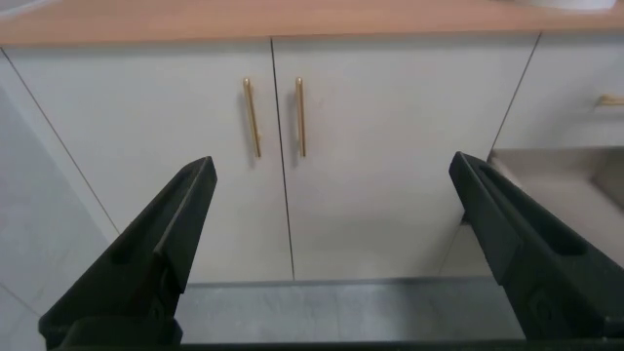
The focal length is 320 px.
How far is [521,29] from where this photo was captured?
43.7 centimetres

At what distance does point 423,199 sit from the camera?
67.3cm

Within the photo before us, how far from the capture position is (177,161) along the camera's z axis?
591mm

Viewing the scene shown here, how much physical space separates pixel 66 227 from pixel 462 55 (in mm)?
782

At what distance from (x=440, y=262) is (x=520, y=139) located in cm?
38.8

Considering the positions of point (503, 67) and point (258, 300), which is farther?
point (258, 300)

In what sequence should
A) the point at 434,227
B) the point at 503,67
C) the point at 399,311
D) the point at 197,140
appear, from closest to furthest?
the point at 503,67 < the point at 197,140 < the point at 434,227 < the point at 399,311

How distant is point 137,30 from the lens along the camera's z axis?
43.4 cm

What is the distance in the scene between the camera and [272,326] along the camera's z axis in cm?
89.3

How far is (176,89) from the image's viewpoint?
496 mm

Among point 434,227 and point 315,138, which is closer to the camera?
point 315,138

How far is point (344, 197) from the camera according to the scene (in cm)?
66.2

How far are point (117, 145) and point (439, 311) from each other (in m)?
0.918

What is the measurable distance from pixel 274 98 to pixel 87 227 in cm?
50.9

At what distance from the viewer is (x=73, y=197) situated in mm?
639

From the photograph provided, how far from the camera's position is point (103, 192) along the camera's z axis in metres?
0.641

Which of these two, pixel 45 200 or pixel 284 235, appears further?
pixel 284 235

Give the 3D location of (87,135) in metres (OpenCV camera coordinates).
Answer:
(-0.390, -0.081, 0.551)

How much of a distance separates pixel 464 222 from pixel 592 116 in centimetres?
31.1

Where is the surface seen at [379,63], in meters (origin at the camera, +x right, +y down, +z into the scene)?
(0.106, -0.177, 0.475)

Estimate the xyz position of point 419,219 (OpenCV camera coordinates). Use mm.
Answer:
(250, 88, 715)

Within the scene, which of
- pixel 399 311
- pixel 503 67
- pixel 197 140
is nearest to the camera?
pixel 503 67
